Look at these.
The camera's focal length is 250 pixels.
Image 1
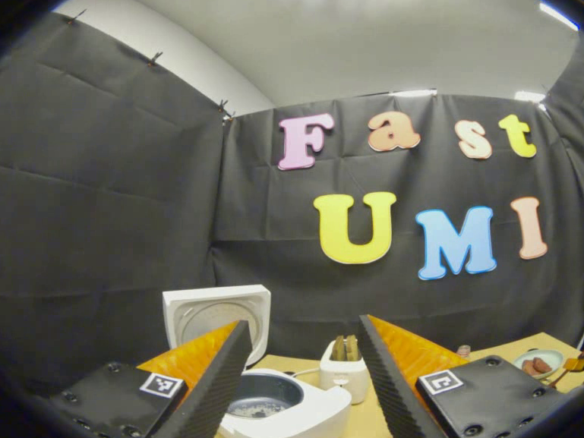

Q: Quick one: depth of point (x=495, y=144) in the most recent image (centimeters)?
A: 78
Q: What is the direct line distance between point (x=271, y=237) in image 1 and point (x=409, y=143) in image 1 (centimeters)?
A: 81
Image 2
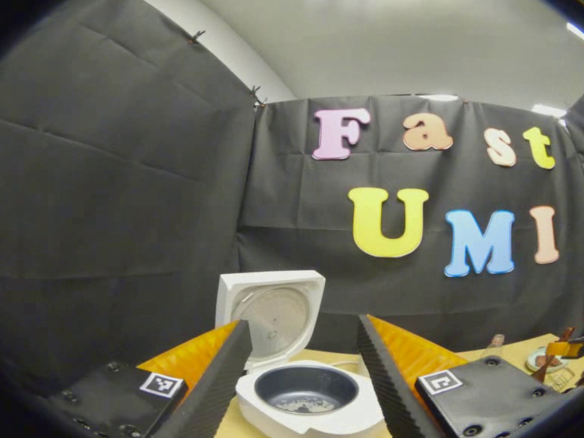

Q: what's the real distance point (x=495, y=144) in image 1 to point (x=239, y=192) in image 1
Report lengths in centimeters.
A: 132
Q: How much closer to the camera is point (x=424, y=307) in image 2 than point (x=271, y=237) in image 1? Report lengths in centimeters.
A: 27
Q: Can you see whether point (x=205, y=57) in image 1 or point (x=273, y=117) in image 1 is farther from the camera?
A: point (x=205, y=57) in image 1
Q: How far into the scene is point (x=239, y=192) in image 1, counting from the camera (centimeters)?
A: 123
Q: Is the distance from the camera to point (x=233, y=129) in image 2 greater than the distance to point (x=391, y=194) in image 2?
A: yes
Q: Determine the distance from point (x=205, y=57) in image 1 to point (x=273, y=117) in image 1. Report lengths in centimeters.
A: 163
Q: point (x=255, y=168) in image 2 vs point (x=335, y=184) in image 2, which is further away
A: point (x=255, y=168) in image 2
